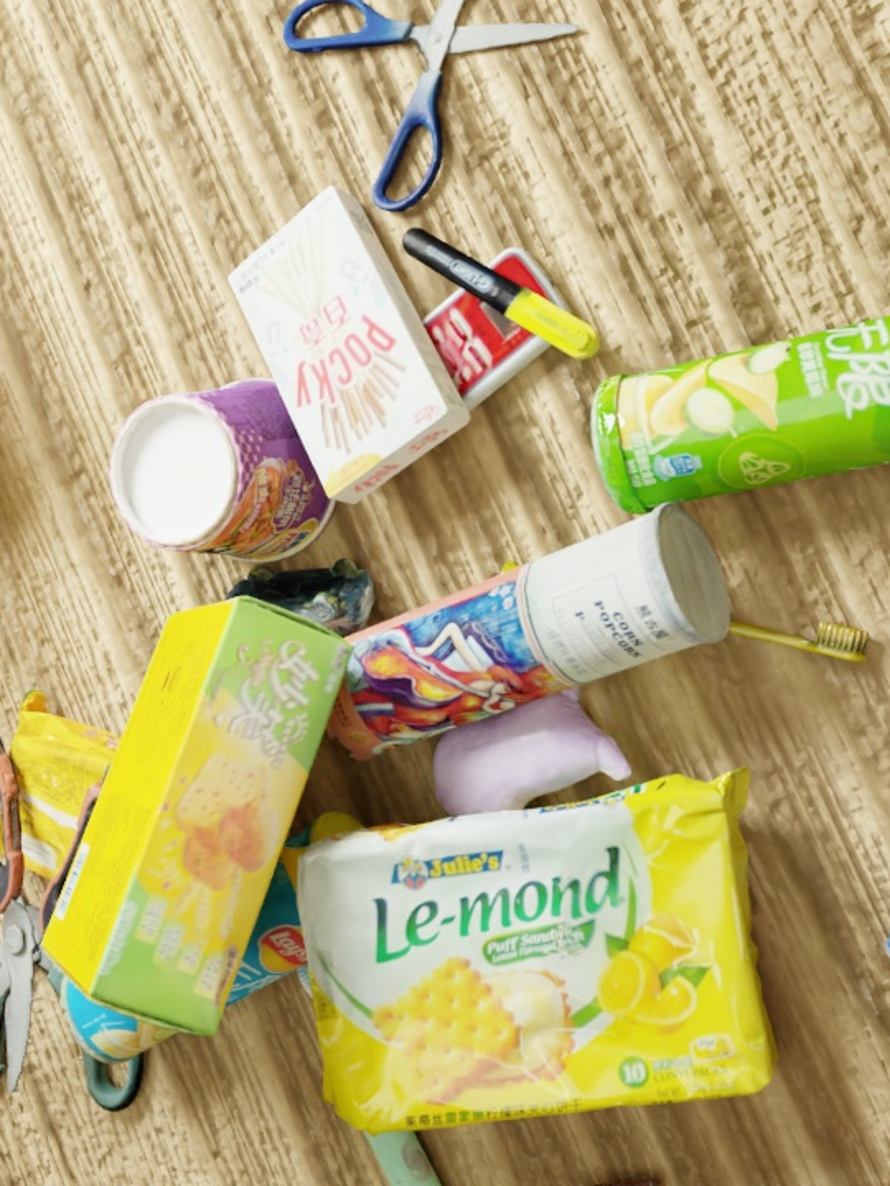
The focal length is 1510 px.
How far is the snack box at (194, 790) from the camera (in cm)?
80.3
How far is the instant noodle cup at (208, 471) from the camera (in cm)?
85.1
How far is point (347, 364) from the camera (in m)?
0.818
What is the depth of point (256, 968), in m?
0.855
